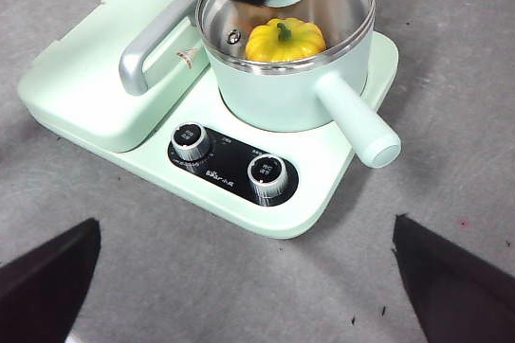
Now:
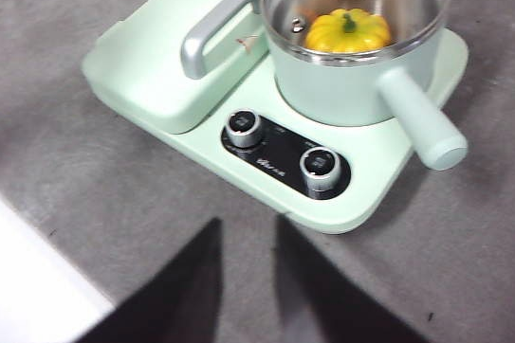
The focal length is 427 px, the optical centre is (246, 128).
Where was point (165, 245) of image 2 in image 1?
[118, 268]
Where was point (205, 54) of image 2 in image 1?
[145, 69]
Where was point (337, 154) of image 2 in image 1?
[283, 160]
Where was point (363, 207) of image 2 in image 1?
[311, 209]
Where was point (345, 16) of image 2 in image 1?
[280, 25]
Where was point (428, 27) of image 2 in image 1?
[357, 32]
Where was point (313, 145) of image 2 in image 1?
[260, 153]
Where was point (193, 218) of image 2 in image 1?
[146, 237]
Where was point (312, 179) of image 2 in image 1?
[260, 187]
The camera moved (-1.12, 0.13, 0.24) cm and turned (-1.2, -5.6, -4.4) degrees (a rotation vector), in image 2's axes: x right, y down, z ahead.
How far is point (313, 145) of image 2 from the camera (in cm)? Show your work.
Same point in image 1: (260, 153)
Lens distortion: small
Without the rotation = (260, 153) rotated by (1.2, 5.6, 4.4) degrees = (300, 147)
Disparity in x = 300 - 313 = -13 px
Pixels from centre = 300 - 246 = 54 px
Depth = (focal length * move right - pixels from centre * move ahead) / disparity = (427 * (-1.12) - 54 * 0.24) / (-13) = (-478.24 - 12.96) / (-13) = -491.2 / (-13) = 37.8 cm
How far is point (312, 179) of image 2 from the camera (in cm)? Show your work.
Same point in image 1: (260, 187)
Lens distortion: small
Without the rotation = (260, 187) rotated by (1.2, 5.6, 4.4) degrees = (298, 181)
Disparity in x = 298 - 312 = -14 px
Pixels from centre = 298 - 246 = 52 px
Depth = (focal length * move right - pixels from centre * move ahead) / disparity = (427 * (-1.12) - 52 * 0.24) / (-14) = (-478.24 - 12.48) / (-14) = -490.72 / (-14) = 35.1 cm
